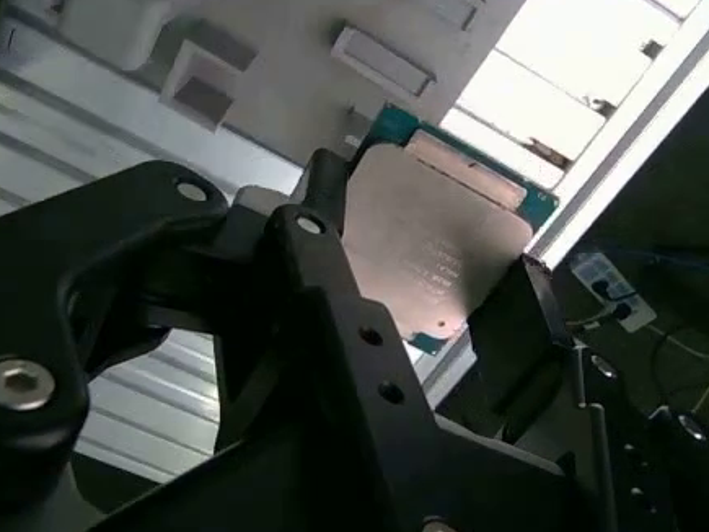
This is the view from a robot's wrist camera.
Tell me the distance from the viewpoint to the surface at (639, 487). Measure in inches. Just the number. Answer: 3.4
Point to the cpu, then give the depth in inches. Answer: (440, 258), 5.9 inches
